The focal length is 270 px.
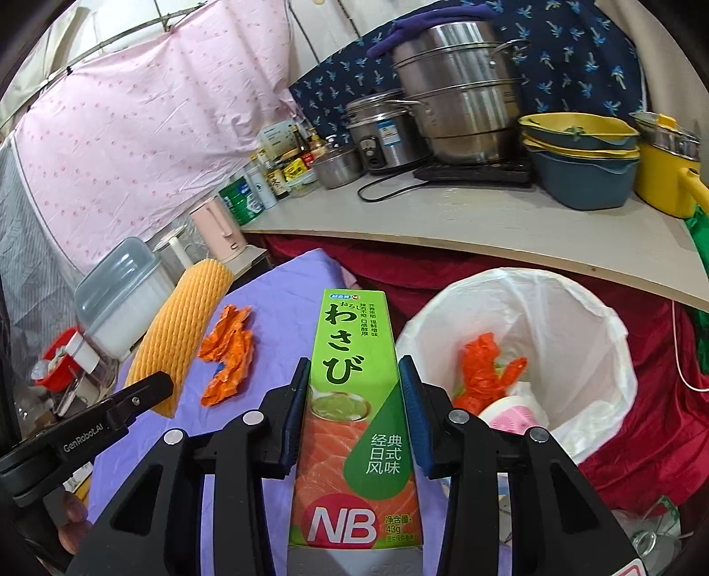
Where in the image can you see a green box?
(352, 398)

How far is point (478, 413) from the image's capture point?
321 millimetres

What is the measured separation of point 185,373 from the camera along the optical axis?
0.17 meters

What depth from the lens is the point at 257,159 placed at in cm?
113.1

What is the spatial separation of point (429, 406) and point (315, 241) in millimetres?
722

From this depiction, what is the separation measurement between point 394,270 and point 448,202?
201 millimetres

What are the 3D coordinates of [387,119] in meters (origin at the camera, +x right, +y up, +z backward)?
(0.087, 0.507, -0.662)

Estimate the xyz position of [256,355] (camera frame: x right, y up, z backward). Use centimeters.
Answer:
(-16.0, -9.2, -41.5)

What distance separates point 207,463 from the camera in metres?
0.06

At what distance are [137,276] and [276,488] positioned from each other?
83.6 cm

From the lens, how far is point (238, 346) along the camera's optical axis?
0.41m

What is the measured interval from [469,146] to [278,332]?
515 mm

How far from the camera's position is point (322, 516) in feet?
0.21

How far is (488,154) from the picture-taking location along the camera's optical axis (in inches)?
18.28

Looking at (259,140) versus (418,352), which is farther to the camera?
(259,140)

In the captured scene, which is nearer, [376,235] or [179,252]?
[376,235]

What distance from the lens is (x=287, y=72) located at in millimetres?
998

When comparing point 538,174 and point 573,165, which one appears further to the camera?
point 538,174

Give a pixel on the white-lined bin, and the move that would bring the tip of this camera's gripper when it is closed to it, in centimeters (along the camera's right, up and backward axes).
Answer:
(589, 310), offset (26.3, 2.2, -9.9)
